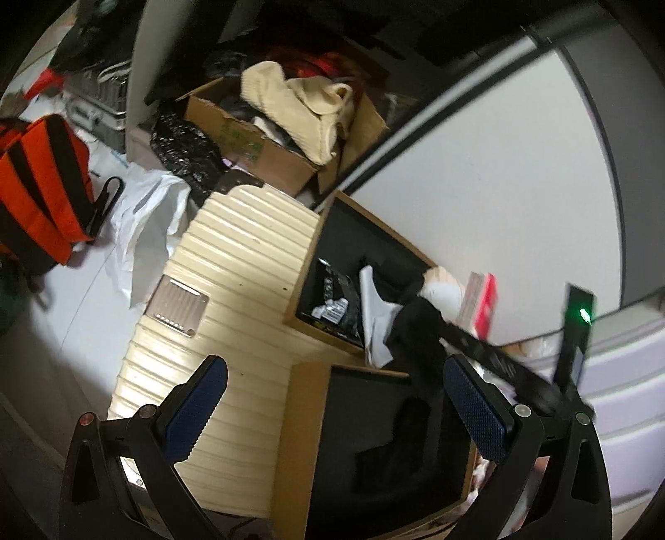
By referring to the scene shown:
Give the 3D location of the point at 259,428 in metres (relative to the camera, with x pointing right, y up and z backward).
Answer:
(-0.078, -0.156, -0.226)

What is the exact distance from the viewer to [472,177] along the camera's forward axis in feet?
1.012

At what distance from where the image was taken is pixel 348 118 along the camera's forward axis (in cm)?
46.2

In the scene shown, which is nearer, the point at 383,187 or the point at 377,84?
the point at 383,187

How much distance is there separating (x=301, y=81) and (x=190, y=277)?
45.4 cm

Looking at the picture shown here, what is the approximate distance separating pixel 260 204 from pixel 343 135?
305mm

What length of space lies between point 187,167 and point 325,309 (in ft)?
1.381

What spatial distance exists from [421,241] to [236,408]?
39.2cm

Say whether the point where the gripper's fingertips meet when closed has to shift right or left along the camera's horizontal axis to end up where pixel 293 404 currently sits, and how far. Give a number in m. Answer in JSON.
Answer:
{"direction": "left", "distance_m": 0.041}

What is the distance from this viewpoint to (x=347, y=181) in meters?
0.415

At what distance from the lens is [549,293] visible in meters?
0.429

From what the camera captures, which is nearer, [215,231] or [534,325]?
[215,231]

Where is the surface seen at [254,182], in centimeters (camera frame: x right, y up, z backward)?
(-11.2, 13.6, -32.7)

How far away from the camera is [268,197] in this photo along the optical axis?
0.330 m

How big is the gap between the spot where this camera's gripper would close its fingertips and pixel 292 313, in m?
0.138

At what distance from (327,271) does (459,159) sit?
0.789 feet

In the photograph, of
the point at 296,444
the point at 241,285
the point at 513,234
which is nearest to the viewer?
the point at 296,444

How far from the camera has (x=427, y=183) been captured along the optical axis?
1.129ft

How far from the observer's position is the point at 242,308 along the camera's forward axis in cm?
26.3

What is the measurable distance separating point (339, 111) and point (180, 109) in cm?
33.9

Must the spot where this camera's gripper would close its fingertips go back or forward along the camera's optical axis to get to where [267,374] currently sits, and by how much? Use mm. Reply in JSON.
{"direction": "forward", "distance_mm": 122}

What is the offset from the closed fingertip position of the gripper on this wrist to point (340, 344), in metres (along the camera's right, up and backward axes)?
(0.006, -0.042, -0.162)

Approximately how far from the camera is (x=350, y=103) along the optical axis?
0.446m

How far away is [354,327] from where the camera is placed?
0.917 ft

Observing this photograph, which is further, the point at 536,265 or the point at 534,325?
the point at 534,325

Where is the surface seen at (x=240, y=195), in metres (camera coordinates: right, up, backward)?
(-0.124, 0.112, -0.308)

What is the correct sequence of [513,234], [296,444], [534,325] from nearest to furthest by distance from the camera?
1. [296,444]
2. [513,234]
3. [534,325]
